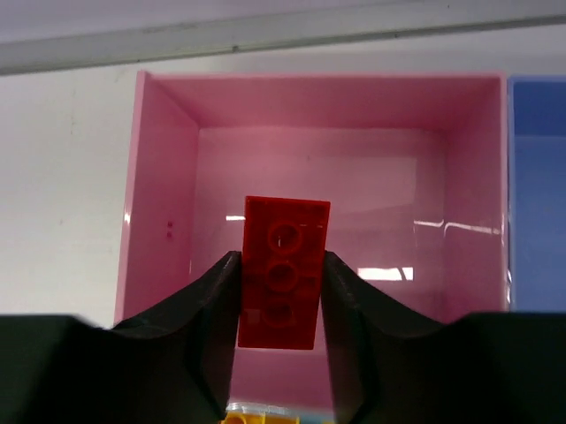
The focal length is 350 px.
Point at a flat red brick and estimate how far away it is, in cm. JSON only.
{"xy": [283, 269], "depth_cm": 13.4}
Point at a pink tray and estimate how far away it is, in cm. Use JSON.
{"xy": [164, 177], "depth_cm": 18.4}
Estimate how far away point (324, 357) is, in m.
0.208
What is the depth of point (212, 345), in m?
0.091
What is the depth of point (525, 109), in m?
0.172
